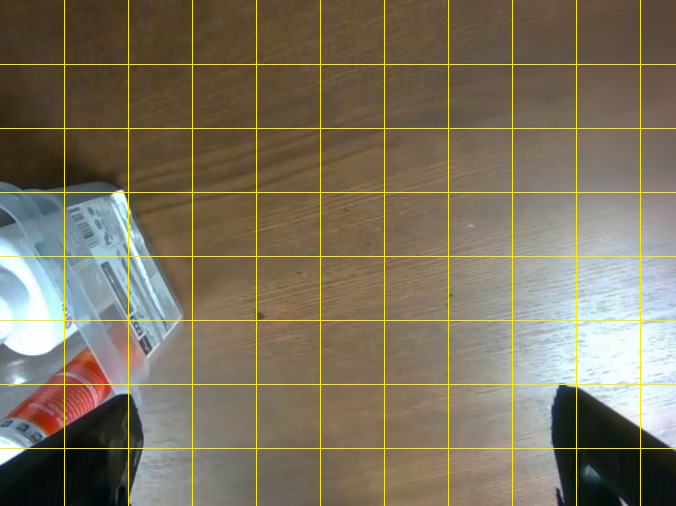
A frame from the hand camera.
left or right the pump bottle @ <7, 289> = left
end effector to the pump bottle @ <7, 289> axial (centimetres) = 10.1
